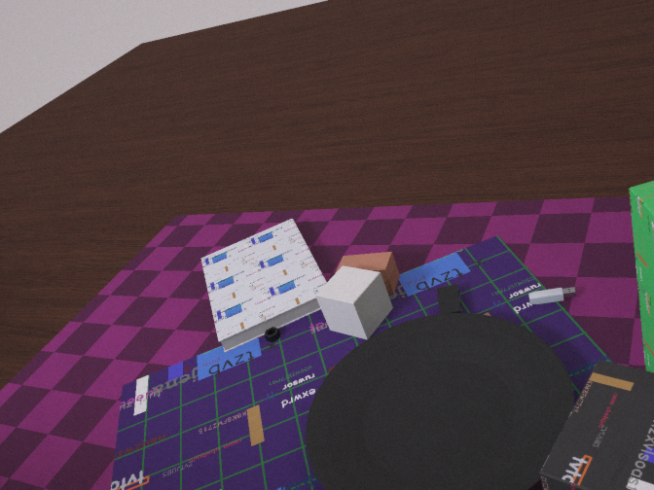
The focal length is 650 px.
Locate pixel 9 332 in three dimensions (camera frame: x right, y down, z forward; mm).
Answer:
(-1153, 320, 2382)

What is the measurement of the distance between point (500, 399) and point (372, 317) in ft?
0.581

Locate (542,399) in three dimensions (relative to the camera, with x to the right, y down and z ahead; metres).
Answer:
(0.183, 0.131, 0.552)

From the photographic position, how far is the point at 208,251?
39.13 inches

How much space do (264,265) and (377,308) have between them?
212 mm

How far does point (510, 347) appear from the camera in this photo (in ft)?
2.006

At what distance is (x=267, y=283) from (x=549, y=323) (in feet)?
1.157

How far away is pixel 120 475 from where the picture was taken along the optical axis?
660 millimetres

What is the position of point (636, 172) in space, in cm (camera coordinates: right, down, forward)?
(92.5, -21.6, 193.3)

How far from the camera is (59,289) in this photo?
2.540m

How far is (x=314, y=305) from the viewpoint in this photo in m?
0.778

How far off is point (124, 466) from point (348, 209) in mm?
468

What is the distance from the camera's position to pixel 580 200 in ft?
2.594

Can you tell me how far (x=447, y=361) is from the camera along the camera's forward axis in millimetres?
637

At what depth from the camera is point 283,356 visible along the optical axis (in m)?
0.731

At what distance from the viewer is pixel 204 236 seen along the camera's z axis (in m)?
1.038
